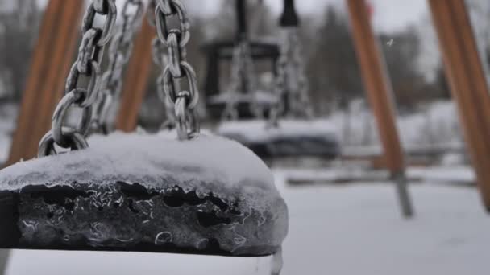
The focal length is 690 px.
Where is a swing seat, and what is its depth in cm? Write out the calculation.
Position in the image: (284, 137)
Endpoints: (218, 131), (338, 144)
Size in the image = sqrt((338 - 218)^2 + (144 - 131)^2) = 121 px
True size ≈ 40.3 cm
Depth = focal length * true size / size in the image = 690 * 40.3 / 121 = 229.8 cm
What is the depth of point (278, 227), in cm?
131.2
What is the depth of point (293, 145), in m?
2.278
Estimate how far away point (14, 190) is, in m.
1.273
